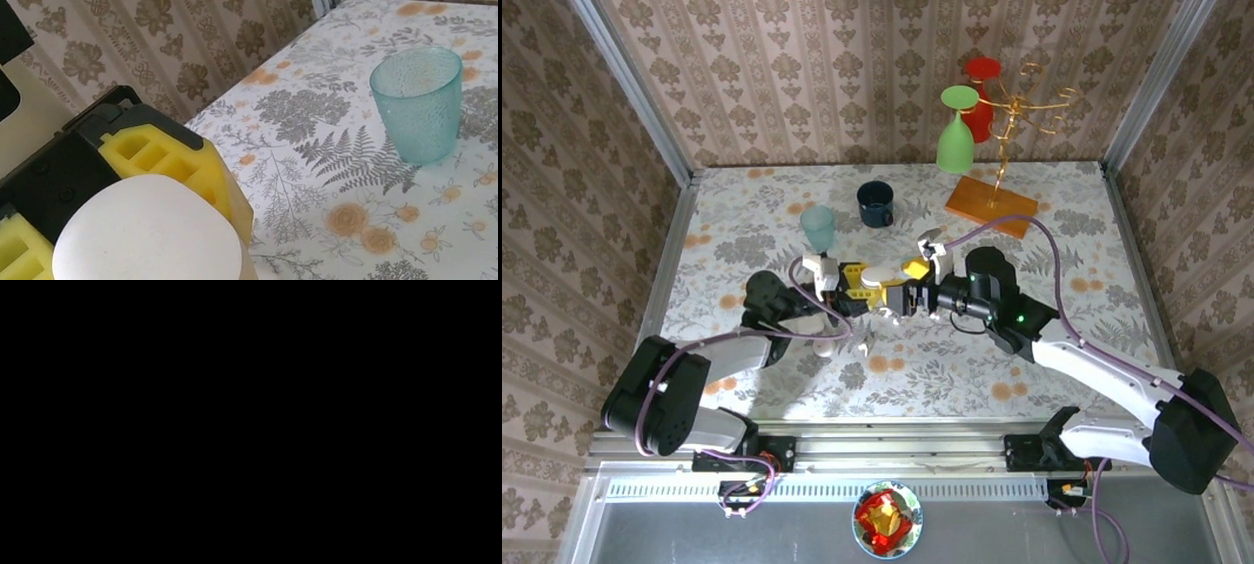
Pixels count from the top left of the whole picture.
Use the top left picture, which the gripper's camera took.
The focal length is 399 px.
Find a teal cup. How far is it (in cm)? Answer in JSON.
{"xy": [417, 102], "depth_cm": 33.7}
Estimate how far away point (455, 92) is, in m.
0.338
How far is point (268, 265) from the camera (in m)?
0.402
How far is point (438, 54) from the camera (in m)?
0.367
